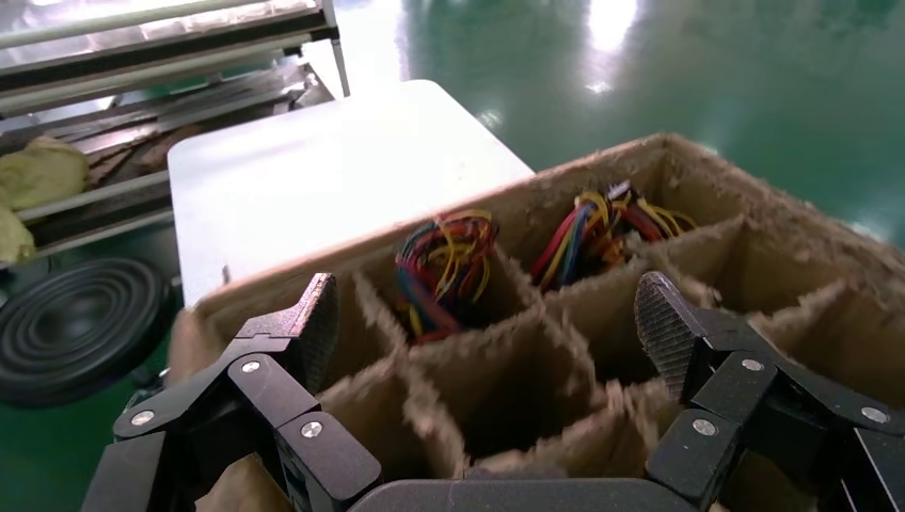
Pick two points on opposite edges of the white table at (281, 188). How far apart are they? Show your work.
Actual size ≈ 58.5 cm
Edge pixels: (177, 227), (474, 118)
Apparent size = √((474 - 177)² + (227 - 118)²) = 316 px
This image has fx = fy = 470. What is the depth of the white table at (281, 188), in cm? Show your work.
Depth = focal length · actual size / apparent size = 470 · 58.5 / 316 = 87.0 cm
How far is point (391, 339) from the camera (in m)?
0.274
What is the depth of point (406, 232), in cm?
32.3
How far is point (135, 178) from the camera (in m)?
1.220
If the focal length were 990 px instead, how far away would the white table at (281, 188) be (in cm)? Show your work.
Depth = focal length · actual size / apparent size = 990 · 58.5 / 316 = 183.3 cm
